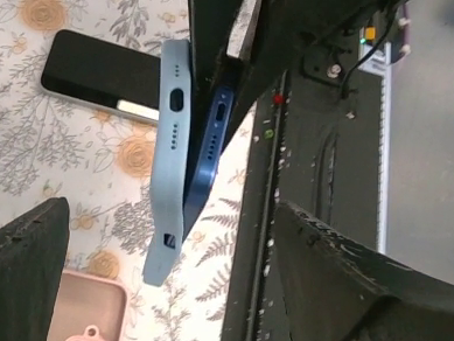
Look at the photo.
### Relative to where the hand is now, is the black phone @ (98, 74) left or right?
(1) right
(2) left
2

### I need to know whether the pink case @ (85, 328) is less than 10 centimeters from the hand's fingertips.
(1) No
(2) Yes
1

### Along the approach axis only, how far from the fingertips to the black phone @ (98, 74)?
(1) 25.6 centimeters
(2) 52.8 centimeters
1

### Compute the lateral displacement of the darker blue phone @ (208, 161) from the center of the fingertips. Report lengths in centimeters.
right: 1.4 centimeters

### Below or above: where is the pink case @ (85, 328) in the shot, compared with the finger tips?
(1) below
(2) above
1

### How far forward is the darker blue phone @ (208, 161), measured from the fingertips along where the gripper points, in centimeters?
2.1 centimeters

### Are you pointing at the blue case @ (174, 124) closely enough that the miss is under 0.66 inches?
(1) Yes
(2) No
1

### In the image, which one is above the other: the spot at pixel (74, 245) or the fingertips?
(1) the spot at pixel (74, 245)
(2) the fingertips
2

